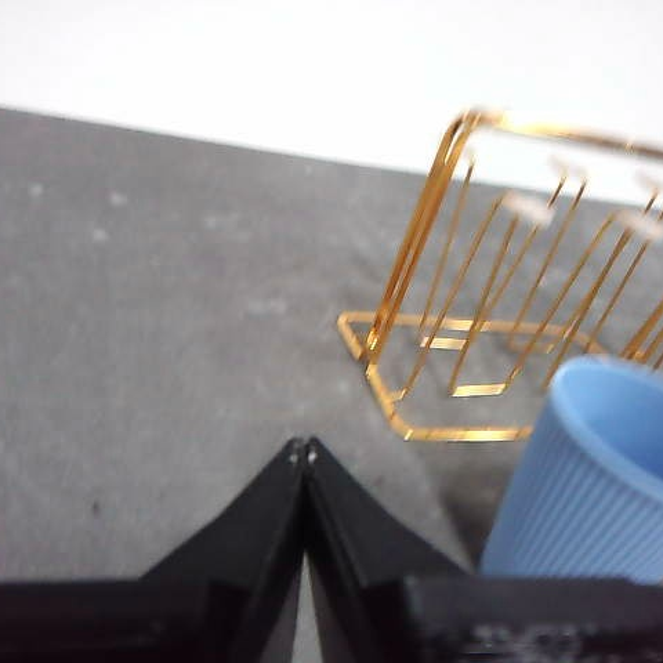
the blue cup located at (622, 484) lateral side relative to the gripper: right
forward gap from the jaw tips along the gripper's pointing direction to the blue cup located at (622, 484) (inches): 2.8
